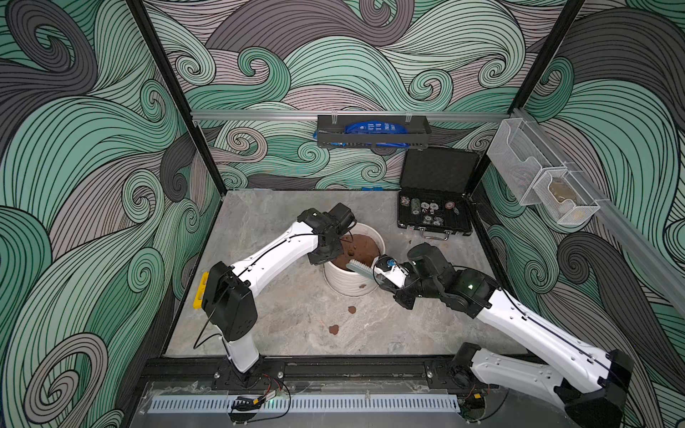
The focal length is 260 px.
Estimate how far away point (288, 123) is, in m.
1.025
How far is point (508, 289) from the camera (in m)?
0.974
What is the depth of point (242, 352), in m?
0.575
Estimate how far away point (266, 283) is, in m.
0.496
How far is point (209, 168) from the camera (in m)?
1.136
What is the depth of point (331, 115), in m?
0.944
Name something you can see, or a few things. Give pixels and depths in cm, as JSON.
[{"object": "black base rail", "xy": [393, 373], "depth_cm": 75.9}, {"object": "open black tool case", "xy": [433, 202], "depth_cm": 117.7}, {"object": "white slotted cable duct", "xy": [157, 402], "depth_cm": 70.6}, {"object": "blue item in tray", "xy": [383, 127], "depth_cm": 94.0}]
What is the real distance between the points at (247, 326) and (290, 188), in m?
0.846
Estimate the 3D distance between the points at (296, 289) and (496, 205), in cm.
87.9
